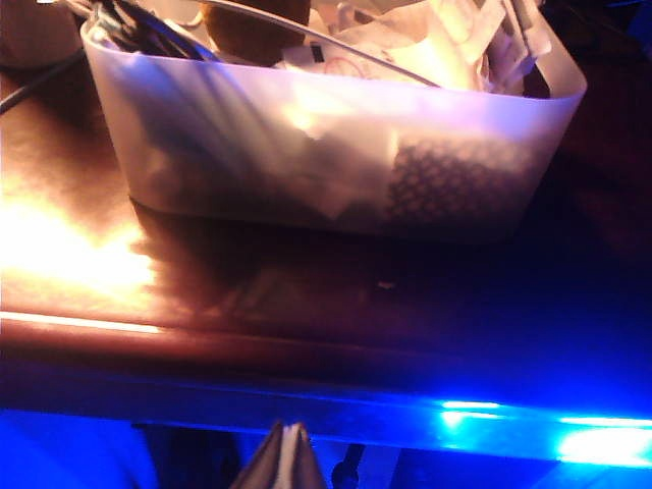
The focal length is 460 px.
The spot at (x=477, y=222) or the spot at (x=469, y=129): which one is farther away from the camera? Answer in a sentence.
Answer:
In this photo, of the spot at (x=477, y=222) and the spot at (x=469, y=129), the more distant one is the spot at (x=477, y=222).
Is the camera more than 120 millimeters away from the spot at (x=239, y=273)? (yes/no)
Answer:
yes
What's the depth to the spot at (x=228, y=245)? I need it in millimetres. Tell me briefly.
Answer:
The depth at the spot at (x=228, y=245) is 232 millimeters.
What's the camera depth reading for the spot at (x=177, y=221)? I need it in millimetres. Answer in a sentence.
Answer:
In camera coordinates, the spot at (x=177, y=221) has a depth of 241 millimeters.
